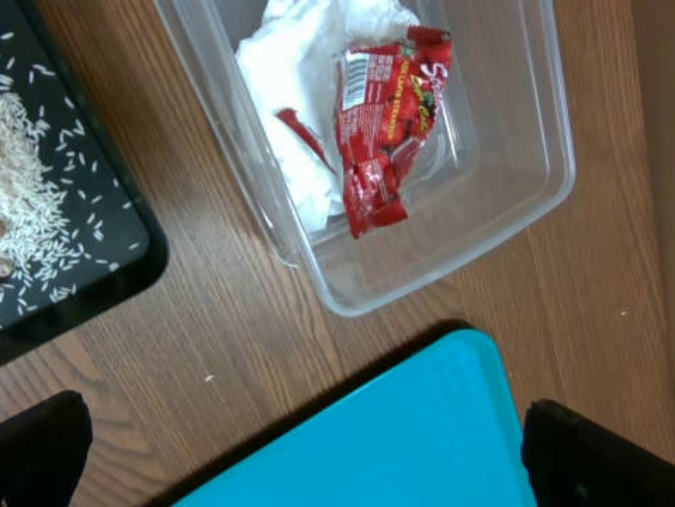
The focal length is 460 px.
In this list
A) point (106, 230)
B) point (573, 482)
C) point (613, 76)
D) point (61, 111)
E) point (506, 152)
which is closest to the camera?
point (573, 482)

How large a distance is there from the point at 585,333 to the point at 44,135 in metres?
0.523

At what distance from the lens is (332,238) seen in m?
0.333

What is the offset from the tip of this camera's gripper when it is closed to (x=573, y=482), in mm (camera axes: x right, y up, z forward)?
(48, -6, -13)

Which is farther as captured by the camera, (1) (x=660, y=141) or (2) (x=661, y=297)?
(2) (x=661, y=297)

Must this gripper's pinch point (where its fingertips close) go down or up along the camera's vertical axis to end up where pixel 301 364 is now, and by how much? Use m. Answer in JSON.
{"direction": "down", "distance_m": 0.054}

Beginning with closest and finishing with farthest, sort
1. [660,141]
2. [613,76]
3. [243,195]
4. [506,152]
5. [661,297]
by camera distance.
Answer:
[243,195] → [506,152] → [613,76] → [660,141] → [661,297]

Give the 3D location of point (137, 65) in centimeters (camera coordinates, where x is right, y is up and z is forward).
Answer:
(-12.3, 11.5, 27.1)

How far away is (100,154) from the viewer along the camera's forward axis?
0.271 meters

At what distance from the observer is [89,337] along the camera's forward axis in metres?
0.293

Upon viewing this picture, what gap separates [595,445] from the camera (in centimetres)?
7.6

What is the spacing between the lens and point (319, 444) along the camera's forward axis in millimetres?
387

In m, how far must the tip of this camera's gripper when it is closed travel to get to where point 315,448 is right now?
0.320

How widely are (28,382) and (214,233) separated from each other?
0.508 ft

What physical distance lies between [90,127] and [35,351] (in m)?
0.147

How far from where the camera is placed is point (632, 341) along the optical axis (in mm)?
539

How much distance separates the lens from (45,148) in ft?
0.845

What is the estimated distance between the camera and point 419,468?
1.453 ft

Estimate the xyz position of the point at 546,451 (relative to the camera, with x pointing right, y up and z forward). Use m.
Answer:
(0.040, -0.038, 0.090)

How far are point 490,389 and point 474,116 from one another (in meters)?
0.260

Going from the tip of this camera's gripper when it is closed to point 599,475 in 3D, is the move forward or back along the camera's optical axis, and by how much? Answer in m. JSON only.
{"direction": "back", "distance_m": 0.020}

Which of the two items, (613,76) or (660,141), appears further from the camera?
(660,141)

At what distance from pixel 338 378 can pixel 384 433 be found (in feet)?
0.257

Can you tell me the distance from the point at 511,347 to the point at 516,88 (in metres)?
0.258

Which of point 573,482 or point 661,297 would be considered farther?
point 661,297

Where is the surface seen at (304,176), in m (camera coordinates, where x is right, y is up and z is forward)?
(-0.023, 0.051, 0.306)

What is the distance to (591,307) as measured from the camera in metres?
0.497
